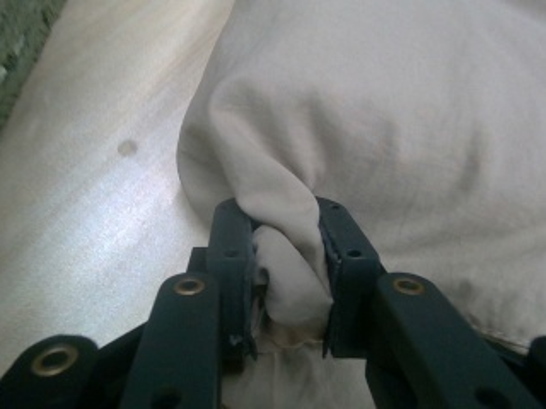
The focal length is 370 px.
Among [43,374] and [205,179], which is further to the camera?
[205,179]

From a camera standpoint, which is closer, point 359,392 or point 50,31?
point 359,392

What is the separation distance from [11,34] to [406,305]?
5.02 inches

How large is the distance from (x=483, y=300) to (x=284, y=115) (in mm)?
84

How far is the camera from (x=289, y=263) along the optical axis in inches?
3.48

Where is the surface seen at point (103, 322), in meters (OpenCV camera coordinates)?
(-0.048, 0.033, 0.101)

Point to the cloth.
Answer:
(427,128)

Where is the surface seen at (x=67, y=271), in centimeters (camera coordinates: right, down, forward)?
(-6.0, 2.0, 10.3)

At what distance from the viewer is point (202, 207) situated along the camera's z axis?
0.323ft

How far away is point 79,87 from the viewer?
12.5 cm

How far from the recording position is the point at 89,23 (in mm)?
136

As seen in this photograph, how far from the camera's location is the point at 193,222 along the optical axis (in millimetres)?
108

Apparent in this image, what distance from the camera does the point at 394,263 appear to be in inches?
4.88

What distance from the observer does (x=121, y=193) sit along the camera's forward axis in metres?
0.116

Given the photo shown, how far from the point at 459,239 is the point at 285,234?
0.242ft

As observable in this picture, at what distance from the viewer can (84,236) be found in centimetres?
10.7

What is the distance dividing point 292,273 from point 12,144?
0.097 meters

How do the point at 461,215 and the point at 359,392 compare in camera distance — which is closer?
the point at 359,392
